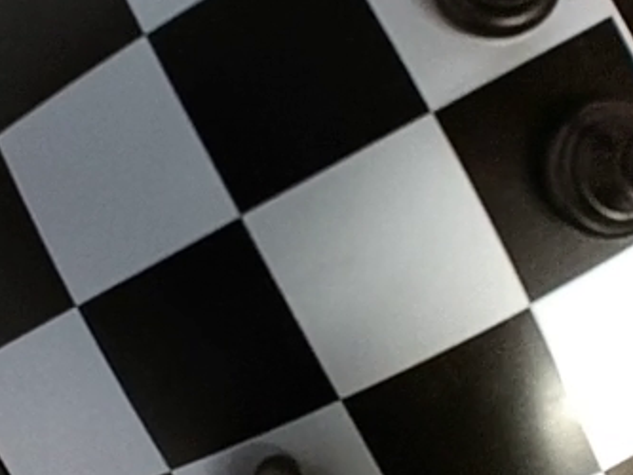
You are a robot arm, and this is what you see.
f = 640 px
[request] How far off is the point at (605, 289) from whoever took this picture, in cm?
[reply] 8.9 cm
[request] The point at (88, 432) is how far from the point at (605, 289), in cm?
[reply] 8.6 cm
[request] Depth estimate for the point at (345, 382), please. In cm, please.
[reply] 9.5 cm
